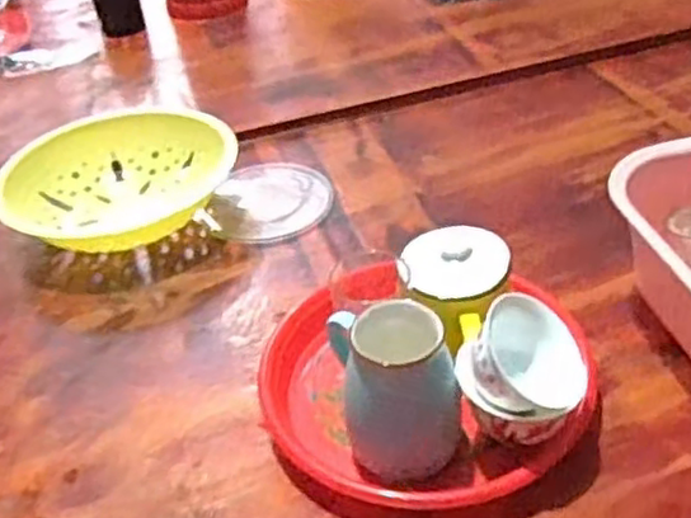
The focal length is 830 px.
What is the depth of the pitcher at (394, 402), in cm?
58.3
